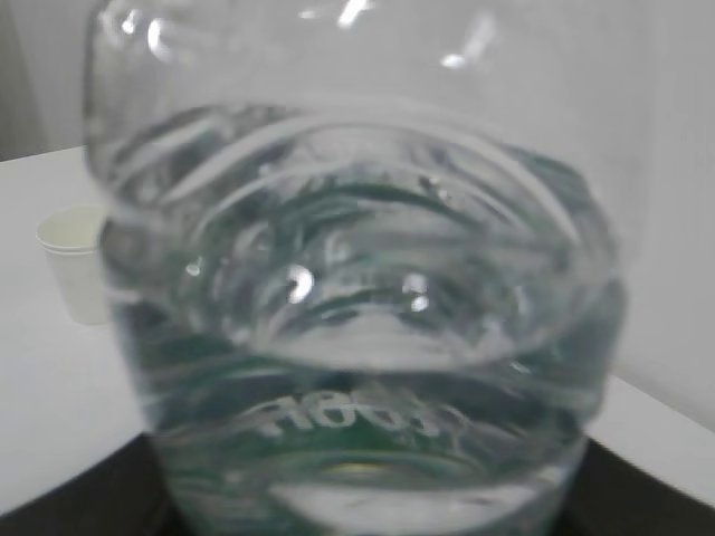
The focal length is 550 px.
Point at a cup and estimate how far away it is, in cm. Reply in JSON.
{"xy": [73, 262], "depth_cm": 43.6}
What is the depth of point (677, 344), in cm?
45.5
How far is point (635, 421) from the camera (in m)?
0.47
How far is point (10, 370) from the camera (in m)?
0.44
